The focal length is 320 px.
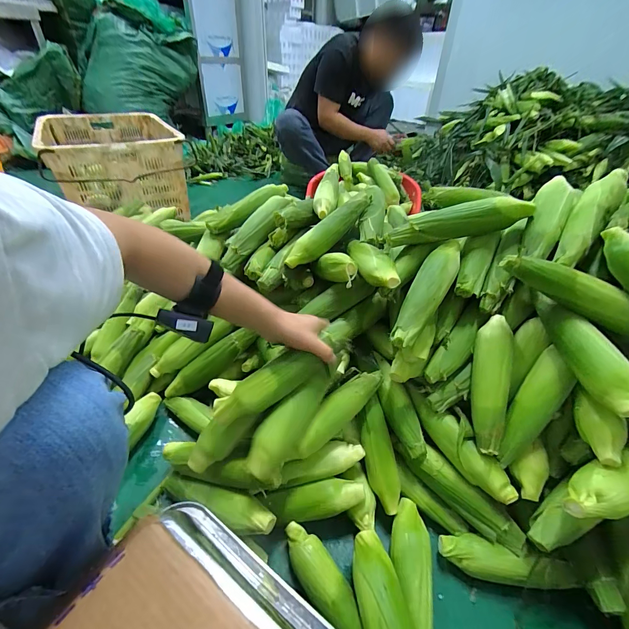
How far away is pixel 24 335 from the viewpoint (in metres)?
0.185

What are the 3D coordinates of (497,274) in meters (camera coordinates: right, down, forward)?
(0.315, -0.069, 0.555)

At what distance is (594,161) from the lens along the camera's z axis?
1.423 m

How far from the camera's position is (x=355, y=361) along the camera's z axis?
0.642 meters

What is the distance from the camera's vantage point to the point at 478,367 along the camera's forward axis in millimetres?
524

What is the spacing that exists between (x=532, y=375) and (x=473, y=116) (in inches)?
69.49

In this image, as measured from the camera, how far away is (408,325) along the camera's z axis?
0.496m

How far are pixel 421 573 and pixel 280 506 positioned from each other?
8.64 inches

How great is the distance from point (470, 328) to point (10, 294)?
1.971 ft

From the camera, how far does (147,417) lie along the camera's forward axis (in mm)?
658

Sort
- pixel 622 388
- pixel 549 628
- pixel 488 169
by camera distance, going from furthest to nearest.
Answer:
pixel 488 169, pixel 549 628, pixel 622 388

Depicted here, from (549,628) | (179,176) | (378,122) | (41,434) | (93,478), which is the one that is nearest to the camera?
(41,434)

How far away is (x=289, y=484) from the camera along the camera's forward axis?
0.522 m

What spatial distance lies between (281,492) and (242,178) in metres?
2.003

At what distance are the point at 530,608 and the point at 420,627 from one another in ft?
0.653

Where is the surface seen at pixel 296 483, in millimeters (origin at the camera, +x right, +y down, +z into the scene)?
(-30, 275, 523)

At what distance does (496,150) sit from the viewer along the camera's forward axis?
1.502 meters

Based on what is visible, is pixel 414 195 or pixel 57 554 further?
pixel 414 195

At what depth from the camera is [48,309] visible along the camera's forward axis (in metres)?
0.200

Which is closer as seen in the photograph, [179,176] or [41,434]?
[41,434]

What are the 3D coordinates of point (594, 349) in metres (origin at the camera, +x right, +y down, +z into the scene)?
(0.370, 0.046, 0.426)

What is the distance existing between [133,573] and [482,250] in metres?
0.635
